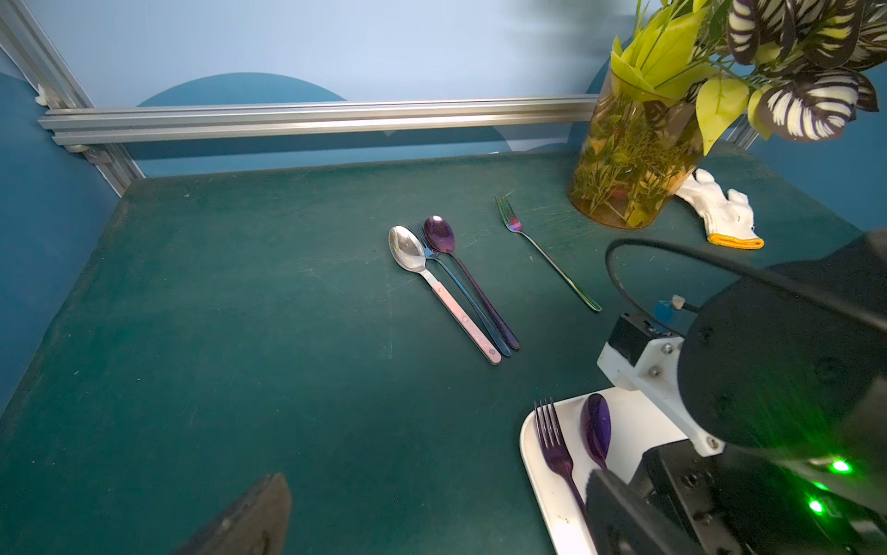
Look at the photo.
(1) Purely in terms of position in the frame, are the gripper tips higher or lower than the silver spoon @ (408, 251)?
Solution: lower
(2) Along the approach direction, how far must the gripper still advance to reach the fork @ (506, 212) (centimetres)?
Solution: 40.4
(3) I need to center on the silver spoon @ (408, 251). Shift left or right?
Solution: left
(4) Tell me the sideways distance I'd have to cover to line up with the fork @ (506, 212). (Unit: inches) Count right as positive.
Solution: +4.0
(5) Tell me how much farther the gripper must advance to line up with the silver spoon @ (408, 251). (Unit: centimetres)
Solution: 30.1
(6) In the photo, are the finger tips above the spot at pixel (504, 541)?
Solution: yes
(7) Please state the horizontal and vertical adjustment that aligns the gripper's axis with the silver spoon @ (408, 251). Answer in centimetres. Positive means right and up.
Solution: (-3.7, -3.9)
